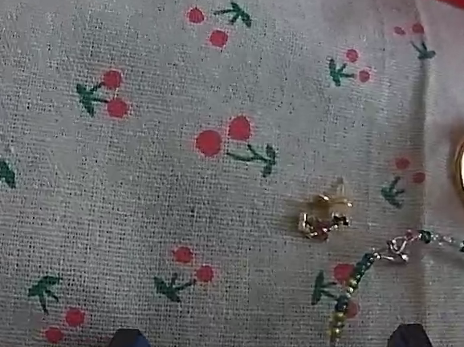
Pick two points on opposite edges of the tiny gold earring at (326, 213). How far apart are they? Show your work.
True size ≈ 1.5 cm
Opposite edges: (299, 233), (349, 198)
Size in pixels = √((349 − 299)² + (233 − 198)²) = 61 px
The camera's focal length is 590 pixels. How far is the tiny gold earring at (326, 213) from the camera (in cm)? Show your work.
Depth = focal length × true size ÷ size in pixels = 590 × 1.5 ÷ 61 = 14.5 cm
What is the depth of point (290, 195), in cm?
13.7
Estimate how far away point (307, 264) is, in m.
0.13
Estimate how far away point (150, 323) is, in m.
0.12
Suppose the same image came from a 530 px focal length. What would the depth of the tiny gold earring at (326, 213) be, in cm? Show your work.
Depth = focal length × true size ÷ size in pixels = 530 × 1.5 ÷ 61 = 13.0 cm
